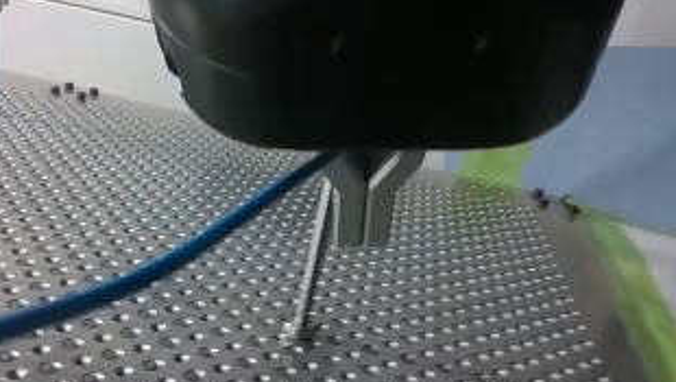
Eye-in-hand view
Operator: Depth-wise, how much farther is the spot at pixel (640,3) than the spot at pixel (544,256)?
Robot: 70.8 cm
Operator: Does the spot at pixel (145,378) lie beyond 60 cm of the camera?
Robot: No
Operator: The spot at pixel (626,276) or the spot at pixel (153,60), which one's closer?
Robot: The spot at pixel (626,276)
Operator: The spot at pixel (299,206) closer than the spot at pixel (382,295)?
Robot: No
Operator: In the actual world, the spot at pixel (299,206) is how far from the spot at pixel (382,295)?
Robot: 14.3 cm
Operator: How long would a straight line from the spot at pixel (153,60) to the spot at pixel (640,3) be?
Robot: 89.3 cm
Operator: Can you estimate how far the spot at pixel (626,276) is from the spot at pixel (544,256)?
Robot: 6.6 cm
